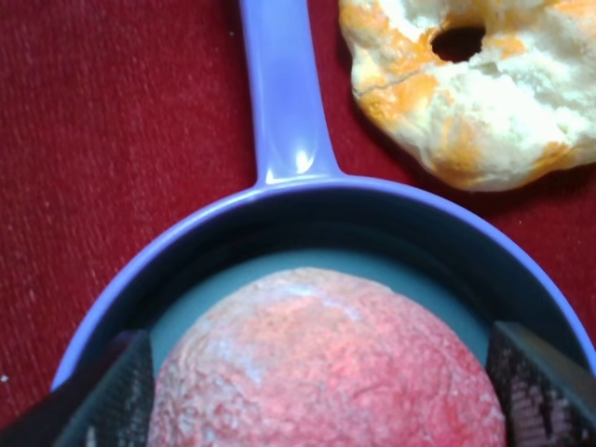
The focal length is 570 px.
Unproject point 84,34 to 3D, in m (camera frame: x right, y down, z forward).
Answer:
(-0.071, -0.062, 0.188)

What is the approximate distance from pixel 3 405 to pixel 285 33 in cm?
13.2

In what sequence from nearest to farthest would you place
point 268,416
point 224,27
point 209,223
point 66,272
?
point 268,416
point 209,223
point 66,272
point 224,27

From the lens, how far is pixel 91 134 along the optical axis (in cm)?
18.3

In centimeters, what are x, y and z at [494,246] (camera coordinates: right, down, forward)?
(5.3, 0.6, 15.4)

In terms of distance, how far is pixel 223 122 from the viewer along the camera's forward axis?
189mm

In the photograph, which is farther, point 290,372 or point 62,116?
point 62,116

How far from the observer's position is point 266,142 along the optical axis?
0.151 meters

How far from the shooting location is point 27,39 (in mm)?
185

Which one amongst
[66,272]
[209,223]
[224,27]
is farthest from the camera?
[224,27]

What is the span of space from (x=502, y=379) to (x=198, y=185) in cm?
10.8

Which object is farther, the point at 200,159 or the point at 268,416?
the point at 200,159

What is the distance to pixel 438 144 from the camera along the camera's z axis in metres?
0.178

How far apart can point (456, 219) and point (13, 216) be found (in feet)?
0.432

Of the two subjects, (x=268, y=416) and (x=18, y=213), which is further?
(x=18, y=213)

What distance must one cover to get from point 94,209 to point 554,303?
0.137m

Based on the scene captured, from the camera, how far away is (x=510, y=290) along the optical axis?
0.166 meters

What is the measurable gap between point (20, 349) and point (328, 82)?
0.423 feet

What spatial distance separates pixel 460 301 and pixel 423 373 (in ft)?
0.316

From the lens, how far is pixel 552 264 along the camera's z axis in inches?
7.80

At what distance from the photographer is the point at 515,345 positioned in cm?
11.4

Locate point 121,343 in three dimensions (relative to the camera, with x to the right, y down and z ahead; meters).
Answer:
(-0.034, 0.023, 0.109)

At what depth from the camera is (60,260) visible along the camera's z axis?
175 mm
